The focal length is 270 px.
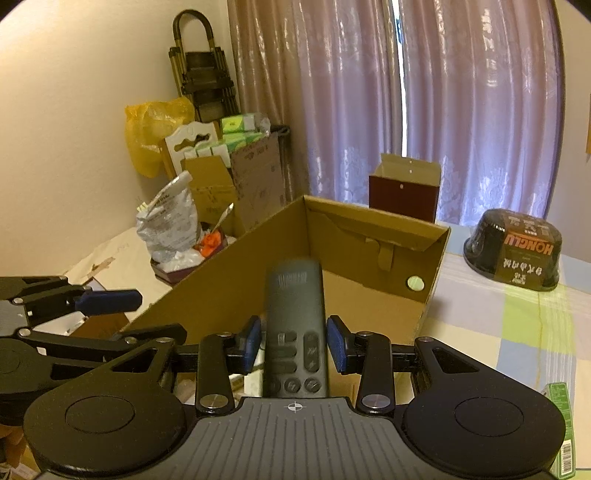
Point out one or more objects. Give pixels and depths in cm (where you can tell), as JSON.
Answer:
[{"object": "green pack", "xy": [566, 420]}, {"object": "black bowl", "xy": [515, 249], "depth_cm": 33.8}]

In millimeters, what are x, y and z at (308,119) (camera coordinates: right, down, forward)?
(80, -776, 1438)

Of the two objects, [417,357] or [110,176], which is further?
[110,176]

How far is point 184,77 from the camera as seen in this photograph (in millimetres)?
1272

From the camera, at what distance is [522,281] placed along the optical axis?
13.58 inches

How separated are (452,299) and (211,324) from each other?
1.112 feet

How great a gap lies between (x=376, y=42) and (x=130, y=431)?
1498 mm

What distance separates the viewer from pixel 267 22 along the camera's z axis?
1.204 meters

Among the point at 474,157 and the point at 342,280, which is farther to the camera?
the point at 474,157

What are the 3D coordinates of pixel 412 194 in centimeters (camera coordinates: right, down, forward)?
(17.1, -9.0, 37.0)

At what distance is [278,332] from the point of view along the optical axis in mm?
135

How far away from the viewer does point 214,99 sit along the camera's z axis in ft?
5.120

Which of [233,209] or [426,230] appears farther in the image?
[233,209]

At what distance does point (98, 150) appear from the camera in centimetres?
105.1

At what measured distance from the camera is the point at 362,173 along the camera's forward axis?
4.800 ft

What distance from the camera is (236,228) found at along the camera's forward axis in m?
1.111

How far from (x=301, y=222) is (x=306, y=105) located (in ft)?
4.163

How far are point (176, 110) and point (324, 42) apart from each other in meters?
0.851
